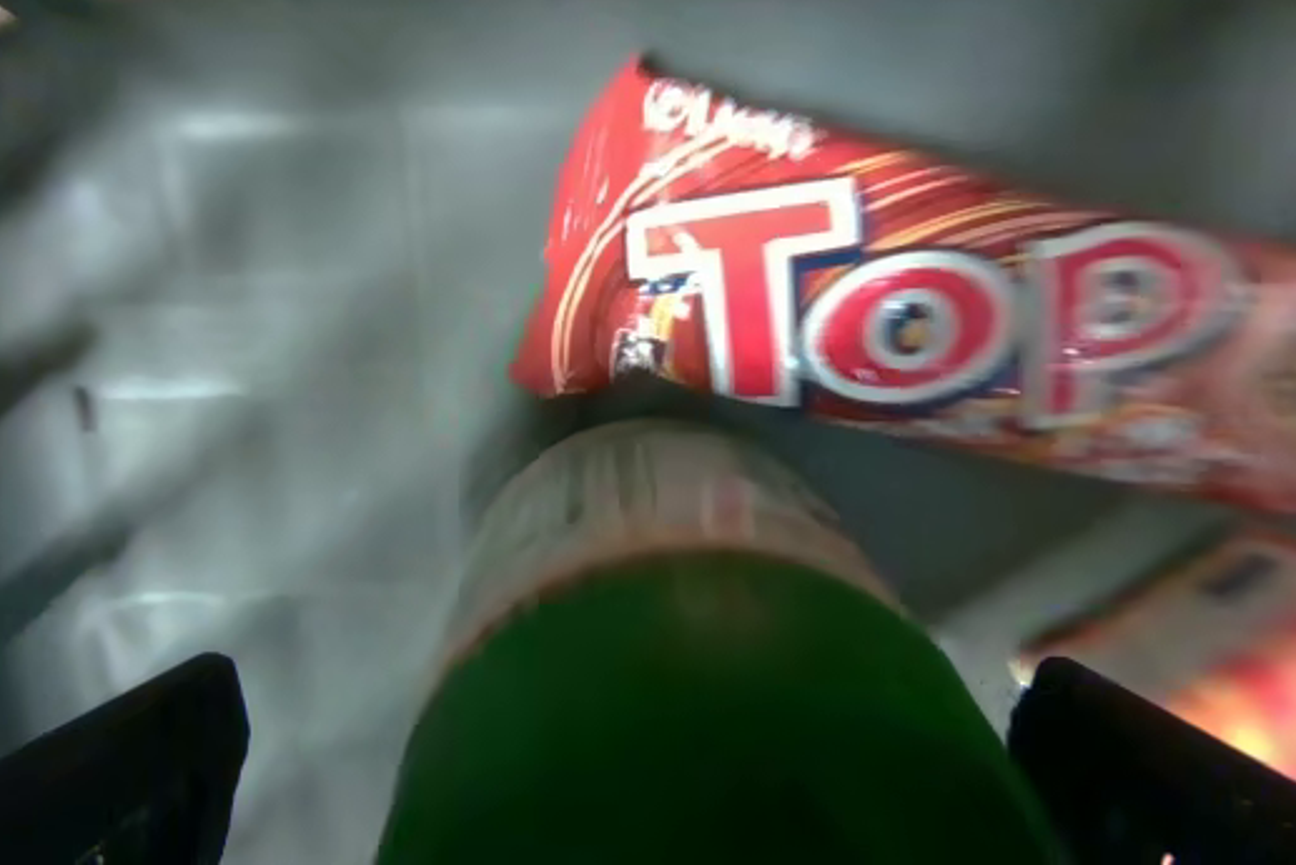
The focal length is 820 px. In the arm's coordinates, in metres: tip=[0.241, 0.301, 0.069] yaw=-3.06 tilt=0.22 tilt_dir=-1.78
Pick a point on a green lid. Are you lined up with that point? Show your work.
Green lid: at (693, 713)
Spot straight below the gripper: (601, 528)
Error right in the image ≈ 0.004 m
Error up in the image ≈ 0.017 m (measured parallel to the ground, though from here the point appears below the landing spot)
Image right, in the arm's axes = (cos(yaw), sin(yaw)) = (cos(-3.06), sin(-3.06)) = (-0.997, -0.082)
Image up, in the arm's axes = (-sin(yaw), cos(yaw)) = (0.082, -0.997)
Move = error right * image right + error up * image up = 0.004 * (-0.997, -0.082) + 0.017 * (0.082, -0.997) = (-0.003, -0.017) m
Target = tip + move = (0.241, 0.301) + (-0.003, -0.017) = (0.238, 0.284) m
Length of the move = sqrt((-0.003)^2 + (-0.017)^2) = 0.017 m
Lined up (within 0.02 m)? 0.017 < 0.02, so yes
